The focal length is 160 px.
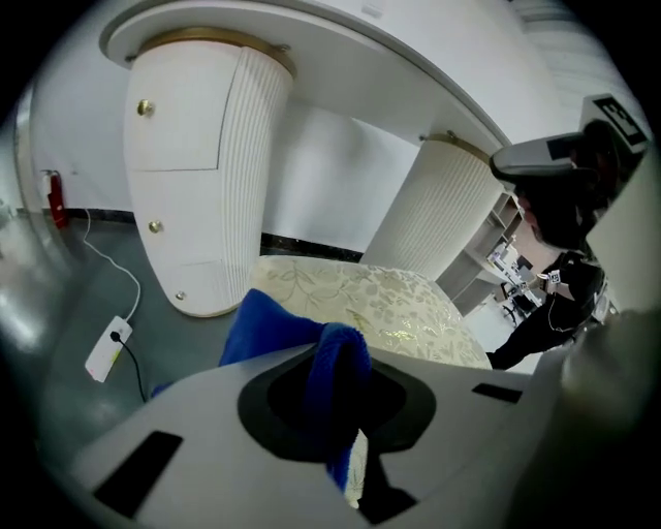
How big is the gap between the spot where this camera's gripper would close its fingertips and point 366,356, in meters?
0.04

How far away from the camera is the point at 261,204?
1.417ft

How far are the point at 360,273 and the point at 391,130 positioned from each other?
2.070 ft

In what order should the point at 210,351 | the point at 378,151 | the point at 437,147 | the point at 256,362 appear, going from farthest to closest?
the point at 378,151 > the point at 210,351 > the point at 437,147 > the point at 256,362

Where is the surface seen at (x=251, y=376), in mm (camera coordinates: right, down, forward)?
(-39, 54, 62)

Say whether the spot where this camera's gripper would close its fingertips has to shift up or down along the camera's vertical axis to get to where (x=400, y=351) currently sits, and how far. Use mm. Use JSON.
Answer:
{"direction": "down", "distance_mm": 31}

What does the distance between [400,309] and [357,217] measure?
0.74 metres

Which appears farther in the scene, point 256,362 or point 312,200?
point 312,200

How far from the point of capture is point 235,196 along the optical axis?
0.970ft

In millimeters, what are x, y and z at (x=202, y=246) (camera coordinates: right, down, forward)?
(-296, -45, 303)

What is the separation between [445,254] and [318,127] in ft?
2.24

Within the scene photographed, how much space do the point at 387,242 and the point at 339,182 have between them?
42.0 cm

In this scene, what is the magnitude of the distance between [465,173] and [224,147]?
51.8cm

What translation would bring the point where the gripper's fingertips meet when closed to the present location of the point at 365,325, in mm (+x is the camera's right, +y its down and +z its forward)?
(26, 7, 37)

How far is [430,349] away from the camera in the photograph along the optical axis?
0.472 feet

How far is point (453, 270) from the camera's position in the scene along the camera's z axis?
87.8cm

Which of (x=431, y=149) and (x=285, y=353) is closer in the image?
(x=285, y=353)

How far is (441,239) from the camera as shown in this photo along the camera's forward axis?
1.254 ft

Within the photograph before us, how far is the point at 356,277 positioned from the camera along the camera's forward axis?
20.4 centimetres

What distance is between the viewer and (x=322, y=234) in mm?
882

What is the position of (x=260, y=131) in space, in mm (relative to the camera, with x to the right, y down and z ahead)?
(-143, -275, 246)

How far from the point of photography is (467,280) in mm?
779

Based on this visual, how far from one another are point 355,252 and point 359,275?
0.82 m

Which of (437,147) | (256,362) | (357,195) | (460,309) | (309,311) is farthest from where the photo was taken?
(460,309)

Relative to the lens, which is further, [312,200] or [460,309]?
[460,309]

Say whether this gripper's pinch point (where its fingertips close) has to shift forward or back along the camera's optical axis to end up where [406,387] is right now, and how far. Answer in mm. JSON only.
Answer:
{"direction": "back", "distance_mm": 58}

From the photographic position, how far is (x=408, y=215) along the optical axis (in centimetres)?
41.0
